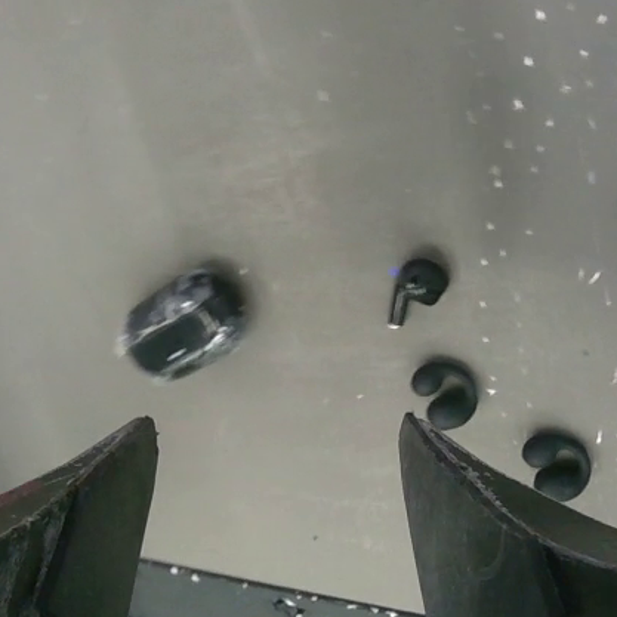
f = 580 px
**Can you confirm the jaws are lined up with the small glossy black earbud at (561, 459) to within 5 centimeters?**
Nope

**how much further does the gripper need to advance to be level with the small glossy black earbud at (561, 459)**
2.8 centimeters

